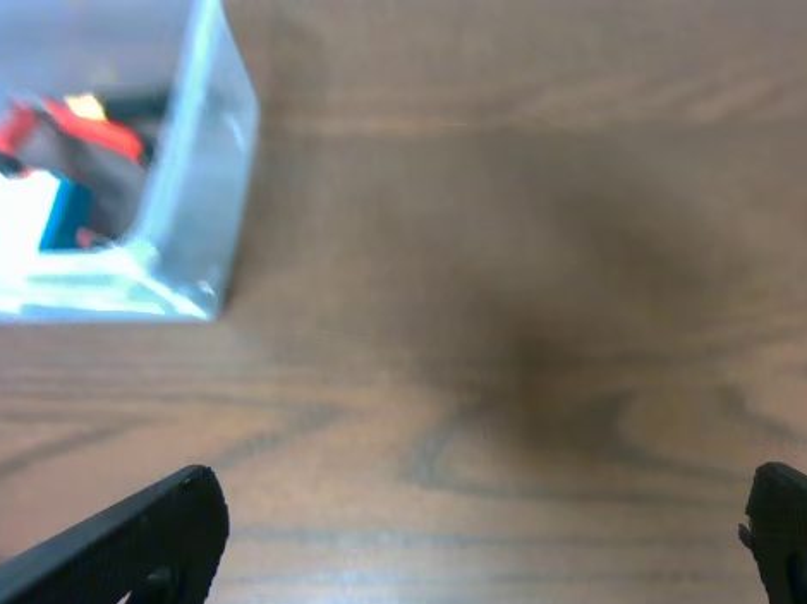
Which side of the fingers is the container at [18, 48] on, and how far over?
left: 29.3 cm
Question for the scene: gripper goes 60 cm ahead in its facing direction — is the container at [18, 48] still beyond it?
no
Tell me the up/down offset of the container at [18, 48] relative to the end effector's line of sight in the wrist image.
up: 7.5 cm
